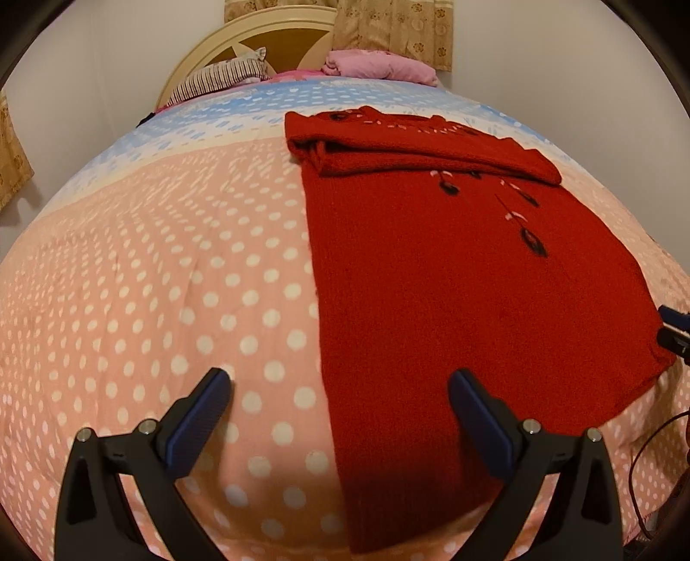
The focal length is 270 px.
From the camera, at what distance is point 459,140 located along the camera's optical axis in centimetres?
29.3

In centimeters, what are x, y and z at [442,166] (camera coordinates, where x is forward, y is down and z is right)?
(22.7, -12.8, 10.6)

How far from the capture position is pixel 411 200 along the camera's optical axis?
0.185m

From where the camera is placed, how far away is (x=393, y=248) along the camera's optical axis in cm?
15.2

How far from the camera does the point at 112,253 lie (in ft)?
0.562

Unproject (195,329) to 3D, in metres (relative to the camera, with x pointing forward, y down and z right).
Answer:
(0.125, 0.018, -0.075)

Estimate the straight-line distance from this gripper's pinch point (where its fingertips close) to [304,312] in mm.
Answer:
30

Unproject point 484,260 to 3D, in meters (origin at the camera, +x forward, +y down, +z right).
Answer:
(0.146, -0.021, 0.092)

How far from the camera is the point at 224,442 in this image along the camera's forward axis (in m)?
0.092

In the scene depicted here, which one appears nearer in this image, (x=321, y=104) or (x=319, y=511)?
(x=319, y=511)

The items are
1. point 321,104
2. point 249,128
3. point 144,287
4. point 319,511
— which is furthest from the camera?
point 321,104

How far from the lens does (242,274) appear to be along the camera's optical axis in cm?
14.9

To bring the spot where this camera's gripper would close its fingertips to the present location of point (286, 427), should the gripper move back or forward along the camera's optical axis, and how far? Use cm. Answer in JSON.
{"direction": "back", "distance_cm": 3.2}

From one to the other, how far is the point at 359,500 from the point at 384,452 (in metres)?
0.022

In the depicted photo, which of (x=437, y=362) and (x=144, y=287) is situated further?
(x=144, y=287)

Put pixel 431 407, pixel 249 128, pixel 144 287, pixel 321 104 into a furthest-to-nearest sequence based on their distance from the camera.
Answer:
pixel 321 104 → pixel 249 128 → pixel 144 287 → pixel 431 407

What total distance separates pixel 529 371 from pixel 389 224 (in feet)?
0.403

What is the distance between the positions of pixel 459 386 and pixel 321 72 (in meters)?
1.719

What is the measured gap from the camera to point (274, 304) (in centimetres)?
13.6

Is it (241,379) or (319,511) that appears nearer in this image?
(319,511)

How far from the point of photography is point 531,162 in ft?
0.880

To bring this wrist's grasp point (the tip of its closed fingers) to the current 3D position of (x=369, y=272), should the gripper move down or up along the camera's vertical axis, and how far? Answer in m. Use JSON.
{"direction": "up", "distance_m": 0.047}

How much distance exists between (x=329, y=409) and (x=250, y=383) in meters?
0.038

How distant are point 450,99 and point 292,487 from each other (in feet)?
3.446

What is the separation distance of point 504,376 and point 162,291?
7.79 inches

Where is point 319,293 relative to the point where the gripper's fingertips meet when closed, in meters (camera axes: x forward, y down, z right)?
(0.004, -0.035, -0.008)

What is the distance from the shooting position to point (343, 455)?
0.088 m
